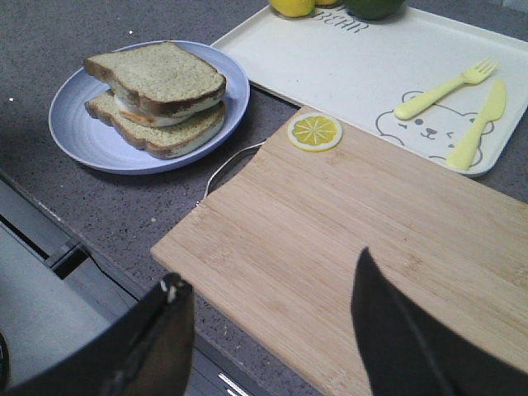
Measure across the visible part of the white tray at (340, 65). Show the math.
True size ≈ 37.6 cm
Opposite edges: (255, 14), (520, 118)
Apparent size = √((520 − 255)² + (118 − 14)²) = 285 px
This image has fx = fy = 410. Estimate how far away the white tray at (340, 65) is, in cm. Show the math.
Depth = focal length × true size / apparent size = 410 × 37.6 / 285 = 54.1 cm
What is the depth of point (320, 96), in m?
0.49
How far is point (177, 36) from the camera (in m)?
0.60
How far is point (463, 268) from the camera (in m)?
0.33
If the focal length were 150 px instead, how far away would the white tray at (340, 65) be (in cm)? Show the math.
Depth = focal length × true size / apparent size = 150 × 37.6 / 285 = 19.8 cm
